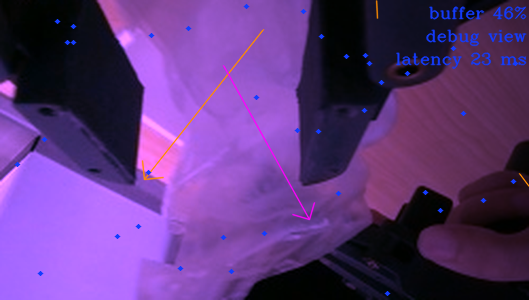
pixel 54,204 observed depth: 180.3 cm
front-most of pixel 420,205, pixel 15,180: pixel 420,205
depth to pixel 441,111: 43.9 cm
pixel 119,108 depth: 9.2 cm
